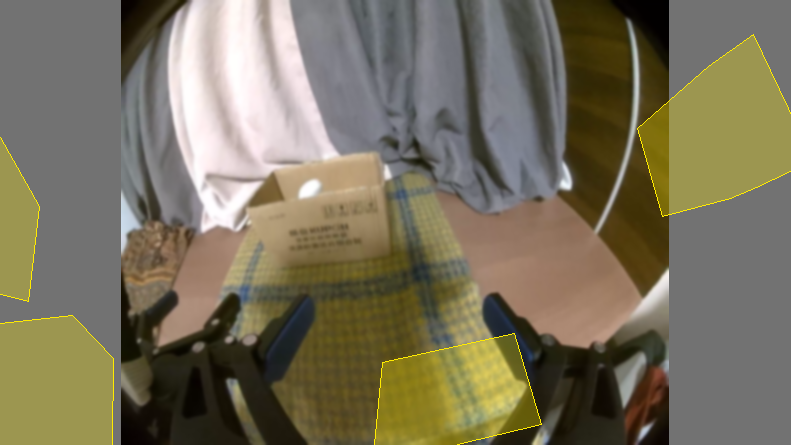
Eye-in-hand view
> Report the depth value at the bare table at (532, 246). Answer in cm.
38.9
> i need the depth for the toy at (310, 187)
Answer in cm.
30.4
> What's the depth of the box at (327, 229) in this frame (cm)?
32.6
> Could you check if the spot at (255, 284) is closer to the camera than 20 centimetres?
nope
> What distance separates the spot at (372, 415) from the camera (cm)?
18.9
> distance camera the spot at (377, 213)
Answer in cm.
31.6
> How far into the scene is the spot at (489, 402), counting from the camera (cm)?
18.4
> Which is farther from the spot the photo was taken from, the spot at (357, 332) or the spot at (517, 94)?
spot at (517, 94)
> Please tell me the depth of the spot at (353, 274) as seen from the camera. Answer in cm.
36.6
